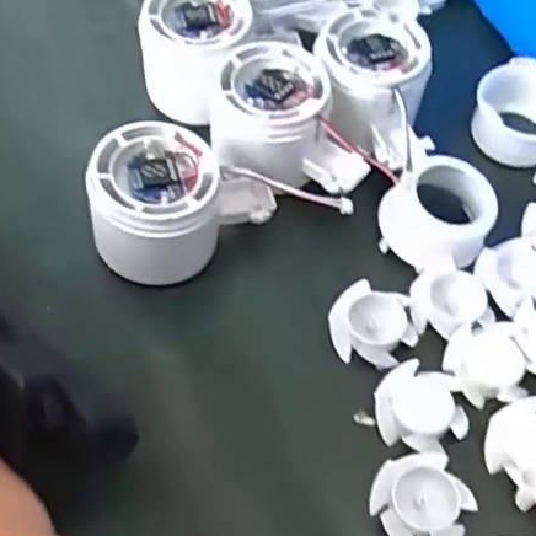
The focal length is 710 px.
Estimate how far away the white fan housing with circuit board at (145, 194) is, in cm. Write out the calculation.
Edges: (152, 121), (153, 287)
Physical size ≈ 7.6 cm
Apparent size = √((153 - 152)² + (287 - 121)²) = 166 px
Distance = focal length × physical size / apparent size = 710 × 7.6 / 166 = 32.5 cm
